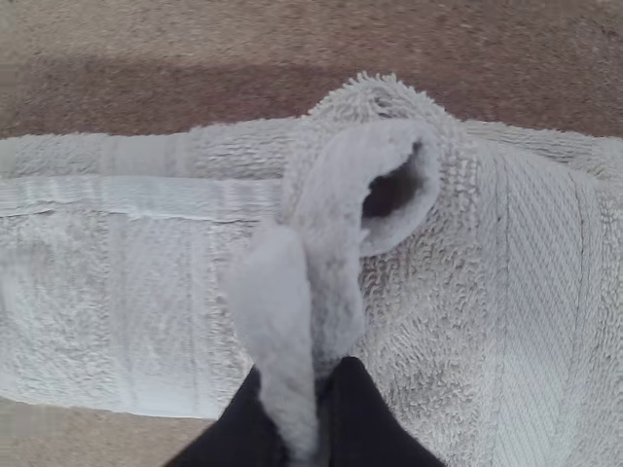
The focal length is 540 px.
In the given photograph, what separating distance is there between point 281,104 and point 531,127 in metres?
0.08

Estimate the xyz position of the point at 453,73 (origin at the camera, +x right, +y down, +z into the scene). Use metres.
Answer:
(0.040, -0.051, 0.148)

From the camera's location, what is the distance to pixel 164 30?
0.14 meters

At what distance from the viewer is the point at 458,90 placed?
14.9 cm

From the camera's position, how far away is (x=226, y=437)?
59 mm

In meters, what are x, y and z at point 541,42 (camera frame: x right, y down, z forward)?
(0.071, -0.065, 0.145)

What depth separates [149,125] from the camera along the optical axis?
0.490 ft

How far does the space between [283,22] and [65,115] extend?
0.07 m

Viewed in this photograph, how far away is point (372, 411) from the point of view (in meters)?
0.07

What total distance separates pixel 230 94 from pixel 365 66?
4.0 cm

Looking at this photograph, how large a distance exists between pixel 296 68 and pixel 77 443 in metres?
0.15

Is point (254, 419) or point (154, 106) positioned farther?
point (154, 106)

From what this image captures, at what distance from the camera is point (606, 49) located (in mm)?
144

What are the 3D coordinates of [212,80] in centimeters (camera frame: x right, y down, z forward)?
(-3.1, -4.8, 14.7)

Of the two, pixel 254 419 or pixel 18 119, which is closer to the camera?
pixel 254 419

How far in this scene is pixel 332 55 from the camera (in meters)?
0.14

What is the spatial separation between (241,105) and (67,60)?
0.202ft

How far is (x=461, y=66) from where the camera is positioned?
147mm

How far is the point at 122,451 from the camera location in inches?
6.72
